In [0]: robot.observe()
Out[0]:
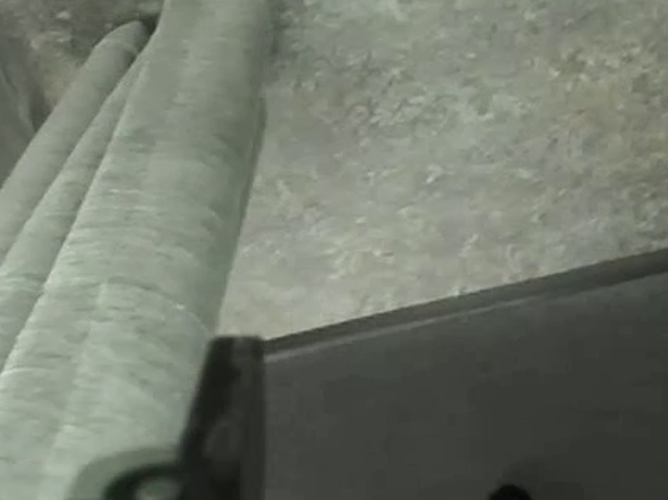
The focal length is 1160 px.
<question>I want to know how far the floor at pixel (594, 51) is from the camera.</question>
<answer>Roughly 5.1 ft.</answer>
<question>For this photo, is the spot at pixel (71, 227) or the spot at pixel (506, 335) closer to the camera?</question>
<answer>the spot at pixel (71, 227)</answer>
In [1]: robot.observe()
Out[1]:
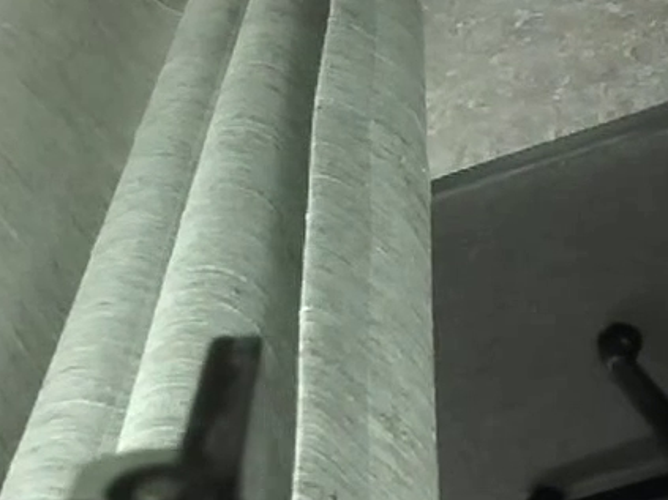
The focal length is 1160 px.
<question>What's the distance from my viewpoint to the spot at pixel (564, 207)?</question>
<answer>Estimated at 5.6 ft.</answer>
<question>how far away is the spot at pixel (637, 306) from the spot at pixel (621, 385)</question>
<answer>Somewhere around 0.4 ft.</answer>
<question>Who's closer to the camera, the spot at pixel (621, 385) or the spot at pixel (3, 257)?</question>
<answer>The spot at pixel (3, 257).</answer>
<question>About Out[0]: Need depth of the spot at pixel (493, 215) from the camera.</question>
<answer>I'd say 5.4 ft.</answer>
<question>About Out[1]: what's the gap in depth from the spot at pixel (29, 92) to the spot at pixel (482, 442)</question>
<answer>Around 3.6 ft deeper.</answer>
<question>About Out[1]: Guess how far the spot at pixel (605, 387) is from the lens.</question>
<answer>Its depth is about 6.1 ft.</answer>
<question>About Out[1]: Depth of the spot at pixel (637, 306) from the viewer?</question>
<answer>Approximately 5.9 ft.</answer>
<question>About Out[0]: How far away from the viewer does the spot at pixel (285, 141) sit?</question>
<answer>The spot at pixel (285, 141) sits about 5.2 ft away.</answer>
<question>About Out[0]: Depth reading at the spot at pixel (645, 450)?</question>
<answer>5.7 ft.</answer>
